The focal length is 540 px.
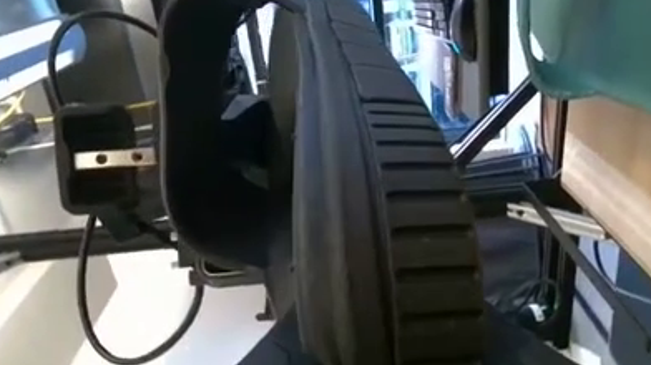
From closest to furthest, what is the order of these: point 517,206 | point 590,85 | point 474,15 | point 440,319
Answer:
point 440,319
point 590,85
point 517,206
point 474,15

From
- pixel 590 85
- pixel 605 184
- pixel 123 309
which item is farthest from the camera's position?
pixel 123 309

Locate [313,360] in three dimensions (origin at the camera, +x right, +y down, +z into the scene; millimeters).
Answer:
(-2, 23, 67)

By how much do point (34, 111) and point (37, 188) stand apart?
481mm

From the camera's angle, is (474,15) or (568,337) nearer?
(568,337)

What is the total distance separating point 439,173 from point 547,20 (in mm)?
321

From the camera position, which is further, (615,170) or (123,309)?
(123,309)

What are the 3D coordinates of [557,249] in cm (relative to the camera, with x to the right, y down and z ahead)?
(36.1, 10.5, 82.4)

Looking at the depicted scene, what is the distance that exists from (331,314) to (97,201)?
0.929 ft

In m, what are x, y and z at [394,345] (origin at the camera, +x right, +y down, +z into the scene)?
(0.009, 0.021, 0.068)

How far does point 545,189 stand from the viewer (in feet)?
2.451

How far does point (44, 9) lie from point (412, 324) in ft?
12.856

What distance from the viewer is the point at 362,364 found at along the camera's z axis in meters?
0.068

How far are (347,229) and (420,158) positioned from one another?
0.017 meters

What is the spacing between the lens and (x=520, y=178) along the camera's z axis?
2.510ft

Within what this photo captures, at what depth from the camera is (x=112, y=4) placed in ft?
11.735

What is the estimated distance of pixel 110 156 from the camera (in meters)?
0.324

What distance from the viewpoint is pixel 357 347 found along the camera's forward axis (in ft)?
0.226

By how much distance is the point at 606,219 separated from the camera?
37.0cm

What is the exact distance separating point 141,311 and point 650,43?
12.528 feet

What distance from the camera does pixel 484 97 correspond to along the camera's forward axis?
0.994 metres

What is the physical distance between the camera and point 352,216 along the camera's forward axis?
0.254ft

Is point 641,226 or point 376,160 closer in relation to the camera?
point 376,160
